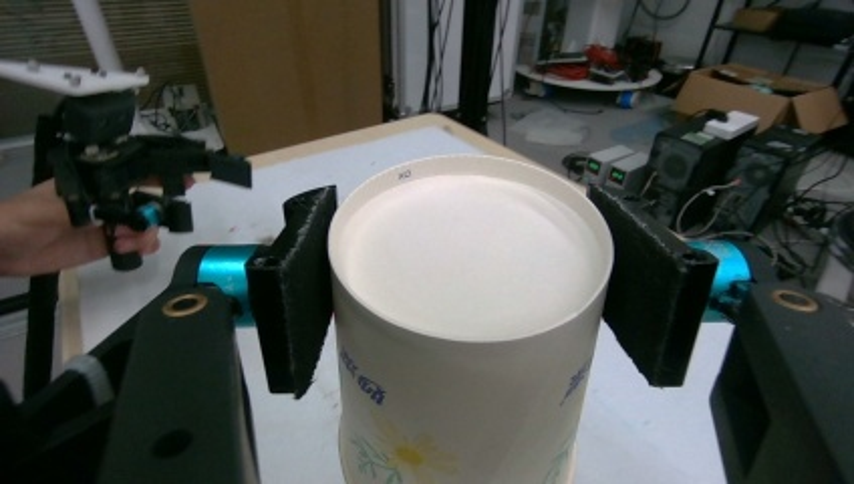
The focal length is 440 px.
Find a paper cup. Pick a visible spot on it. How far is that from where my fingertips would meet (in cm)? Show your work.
Where the fingertips would meet: at (461, 274), depth ≈ 11.2 cm
Paper cup: at (468, 303), depth ≈ 7.7 cm
Forward = object depth - fingertip depth = 7.7 - 11.2 = -3.5 cm
Right of the fingertips ≈ -0.2 cm
Down from the fingertips ≈ 0.2 cm
Straight-line distance = sqrt(forward^2 + right^2 + down^2) = sqrt((-3.5)^2 + (-0.2)^2 + 0.2^2) = 3.5 cm
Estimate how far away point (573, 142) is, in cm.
225.1
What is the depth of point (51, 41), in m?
1.981
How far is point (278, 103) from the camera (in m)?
1.777
